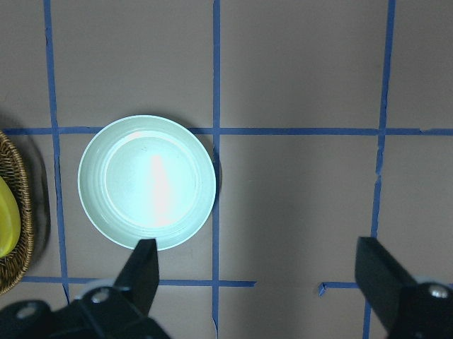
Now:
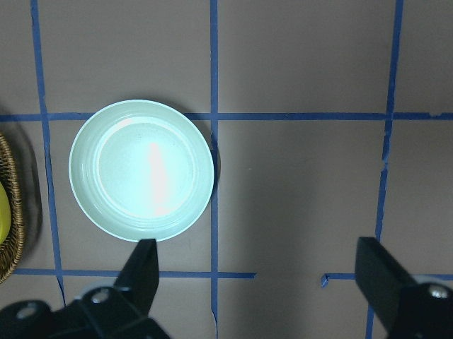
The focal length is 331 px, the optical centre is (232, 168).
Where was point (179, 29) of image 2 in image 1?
[184, 49]
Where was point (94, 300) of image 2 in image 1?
on the gripper
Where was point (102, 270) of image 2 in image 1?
[107, 278]
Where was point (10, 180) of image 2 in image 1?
[21, 190]
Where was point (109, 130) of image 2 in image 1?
[116, 143]
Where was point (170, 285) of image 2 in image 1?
[172, 293]
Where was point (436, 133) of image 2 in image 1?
[427, 147]
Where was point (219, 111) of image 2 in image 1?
[221, 126]
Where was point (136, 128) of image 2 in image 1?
[142, 141]
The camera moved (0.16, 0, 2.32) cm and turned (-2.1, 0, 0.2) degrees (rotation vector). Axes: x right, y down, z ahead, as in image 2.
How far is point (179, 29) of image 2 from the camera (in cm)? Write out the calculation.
Same point in image 1: (184, 49)
Lens distortion: small
With the camera's turn undone = (184, 49) rotated by (2.1, 0, -0.2) degrees = (183, 35)
Shift in y = 35 - 29 = 6 px, too small to triangulate
Estimated depth ≈ 43.7 cm
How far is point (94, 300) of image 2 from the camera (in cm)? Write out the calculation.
Same point in image 1: it moves with the camera, so can't triangulate
Estimated depth ≈ 9.7 cm
